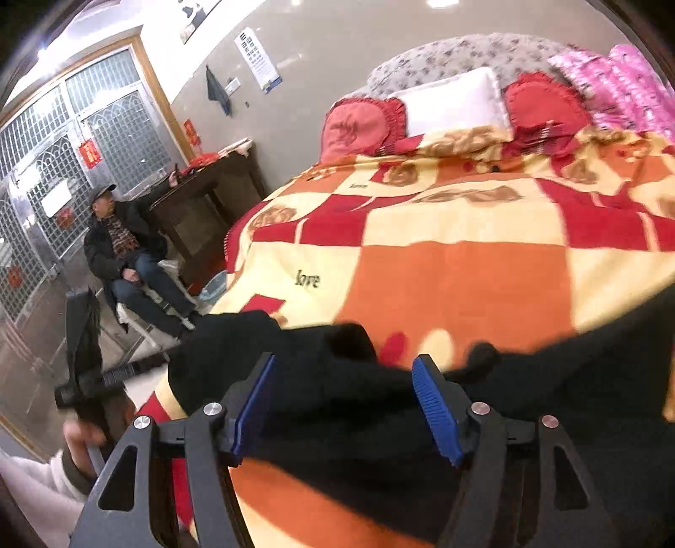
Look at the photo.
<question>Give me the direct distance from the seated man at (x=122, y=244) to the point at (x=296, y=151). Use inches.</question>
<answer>Approximately 51.7 in.</answer>
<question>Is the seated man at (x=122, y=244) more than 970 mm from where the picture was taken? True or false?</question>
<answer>true</answer>
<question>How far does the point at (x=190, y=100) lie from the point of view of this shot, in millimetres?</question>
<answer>Roughly 1514 mm.</answer>
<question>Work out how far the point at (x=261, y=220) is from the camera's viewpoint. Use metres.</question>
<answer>The depth is 0.682 m.</answer>
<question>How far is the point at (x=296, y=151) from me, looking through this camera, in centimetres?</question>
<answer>It's 150.3 cm away.</answer>
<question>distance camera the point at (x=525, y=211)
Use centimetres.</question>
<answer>Close to 21.9 cm.</answer>
